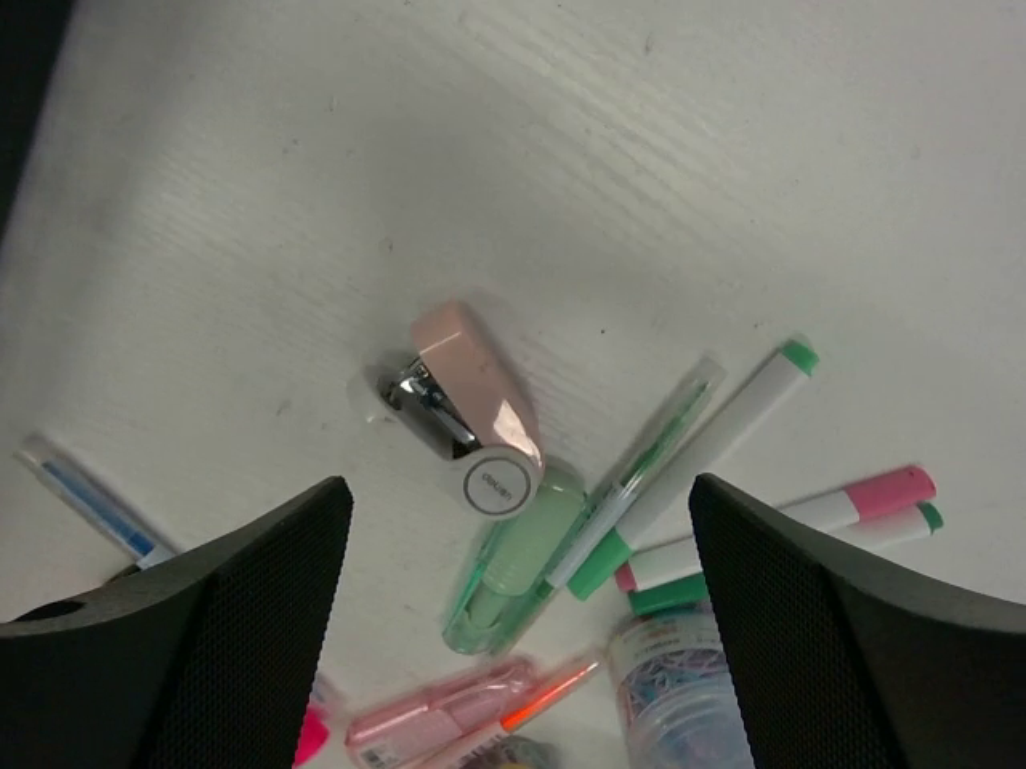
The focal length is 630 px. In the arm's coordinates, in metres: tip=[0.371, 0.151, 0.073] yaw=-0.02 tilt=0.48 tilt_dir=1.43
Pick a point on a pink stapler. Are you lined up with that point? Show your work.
Pink stapler: at (467, 399)
Spot straight below the gripper: (512, 396)
Error right in the picture ≈ -0.013 m
Error up in the picture ≈ 0.001 m
Picture right, in the arm's axes = (cos(yaw), sin(yaw)) = (cos(-0.02), sin(-0.02)) = (1.000, -0.020)
Picture up, in the arm's axes = (-sin(yaw), cos(yaw)) = (0.020, 1.000)
Move = error right × picture right + error up × picture up = -0.013 × (1.000, -0.020) + 0.001 × (0.020, 1.000) = (-0.013, 0.001) m
Target = tip + move = (0.371, 0.151) + (-0.013, 0.001) = (0.358, 0.152) m
Distance to move = √((-0.013)² + 0.001²) = 0.013 m
Lined up (within 0.02 m)? 0.013 < 0.02, so yes
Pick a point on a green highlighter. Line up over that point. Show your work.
Green highlighter: at (513, 561)
Spot straight below the gripper: (512, 396)
Error right in the picture ≈ 0.000 m
Error up in the picture ≈ -0.069 m
Picture right, in the arm's axes = (cos(yaw), sin(yaw)) = (cos(-0.02), sin(-0.02)) = (1.000, -0.020)
Picture up, in the arm's axes = (-sin(yaw), cos(yaw)) = (0.020, 1.000)
Move = error right × picture right + error up × picture up = 0.000 × (1.000, -0.020) + (-0.069) × (0.020, 1.000) = (-0.001, -0.069) m
Target = tip + move = (0.371, 0.151) + (-0.001, -0.069) = (0.370, 0.082) m
Distance to move = √((-0.001)² + (-0.069)²) = 0.069 m
Lined up already (within 0.02 m)? 0.069 ≥ 0.02, so no
